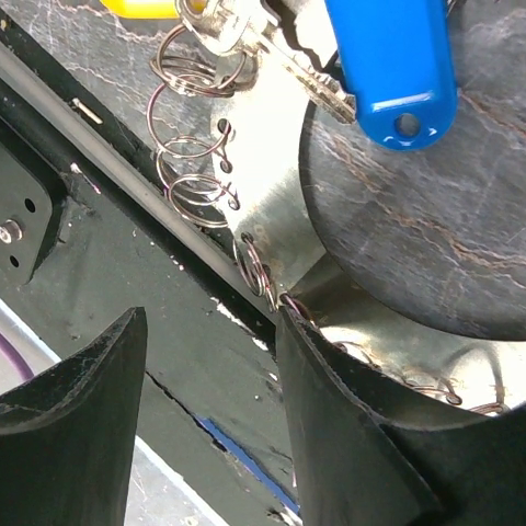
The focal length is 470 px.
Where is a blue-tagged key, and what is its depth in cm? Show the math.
Pixel: (391, 32)
Edge pixels: (345, 77), (452, 64)
Size in pixels = sqrt((452 - 345)**2 + (77 - 64)**2) = 108 px
Physical size ~ 2.2 cm
Distance = focal length * physical size / size in pixels = 470 * 2.2 / 108 = 9.6 cm
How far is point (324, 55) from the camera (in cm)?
11.0
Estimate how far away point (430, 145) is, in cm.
10.8
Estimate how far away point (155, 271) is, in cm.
18.0
